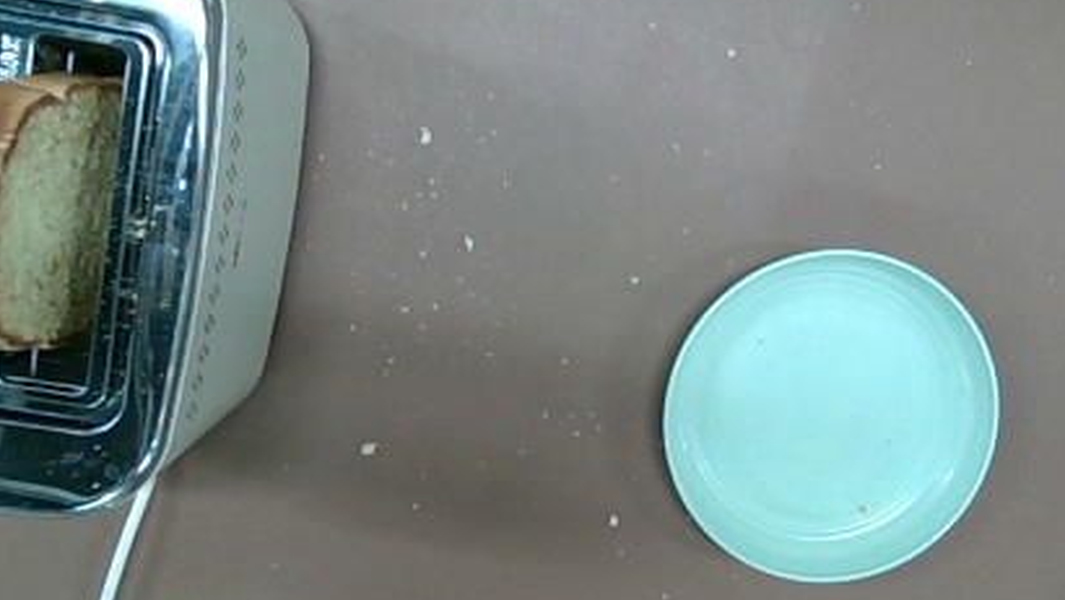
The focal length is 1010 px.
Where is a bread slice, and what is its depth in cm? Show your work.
Position in the image: (35, 167)
Edges: (9, 348), (42, 77)
Size in pixels = sqrt((42 - 9)^2 + (348 - 77)^2) = 273 px
Real size: about 10.0 cm
Depth = focal length * real size / size in pixels = 1010 * 10.0 / 273 = 37.0 cm
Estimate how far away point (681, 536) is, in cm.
60.7
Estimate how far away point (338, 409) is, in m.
0.586
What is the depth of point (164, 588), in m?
0.591
